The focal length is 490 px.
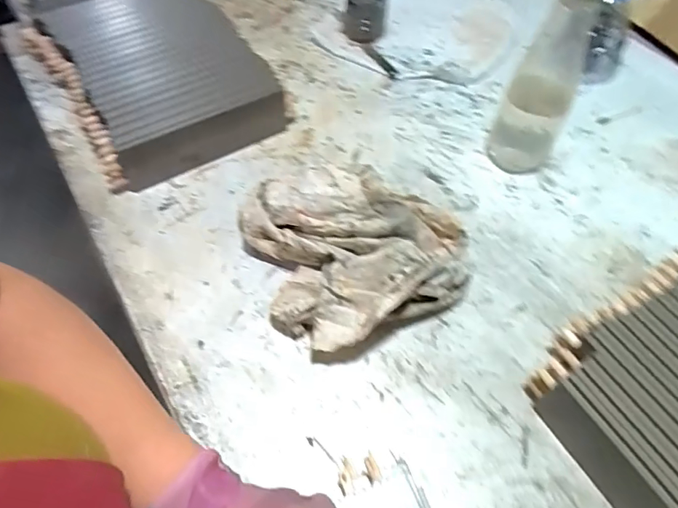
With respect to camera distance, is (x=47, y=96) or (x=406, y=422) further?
(x=47, y=96)

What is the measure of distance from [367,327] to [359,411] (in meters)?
0.076

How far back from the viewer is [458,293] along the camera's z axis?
0.482 metres

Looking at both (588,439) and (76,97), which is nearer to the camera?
(588,439)

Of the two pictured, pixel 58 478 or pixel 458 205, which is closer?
pixel 58 478

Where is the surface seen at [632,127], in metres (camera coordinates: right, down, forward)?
(0.394, -0.170, 0.647)

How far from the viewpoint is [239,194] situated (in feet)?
1.900

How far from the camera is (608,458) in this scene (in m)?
0.403

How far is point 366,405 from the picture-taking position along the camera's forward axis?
0.437m

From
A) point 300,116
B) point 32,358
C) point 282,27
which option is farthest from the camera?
point 282,27

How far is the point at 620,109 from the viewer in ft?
2.183

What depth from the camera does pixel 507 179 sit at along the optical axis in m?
0.598

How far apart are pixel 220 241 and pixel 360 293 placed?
188mm

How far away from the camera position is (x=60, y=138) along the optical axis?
0.644 meters

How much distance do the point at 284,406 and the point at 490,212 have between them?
320mm

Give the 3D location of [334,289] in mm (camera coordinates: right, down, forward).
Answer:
(-3, 32, 439)

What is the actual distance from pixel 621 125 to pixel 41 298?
2.274 ft

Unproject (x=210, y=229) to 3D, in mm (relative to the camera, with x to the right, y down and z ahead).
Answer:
(-146, -28, 554)

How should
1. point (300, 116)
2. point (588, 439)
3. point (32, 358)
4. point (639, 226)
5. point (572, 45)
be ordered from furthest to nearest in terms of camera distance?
point (300, 116), point (639, 226), point (572, 45), point (588, 439), point (32, 358)

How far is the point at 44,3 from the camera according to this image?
729mm

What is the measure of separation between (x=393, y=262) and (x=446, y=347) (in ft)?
0.324

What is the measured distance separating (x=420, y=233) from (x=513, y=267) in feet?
0.383

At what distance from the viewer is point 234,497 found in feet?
0.919
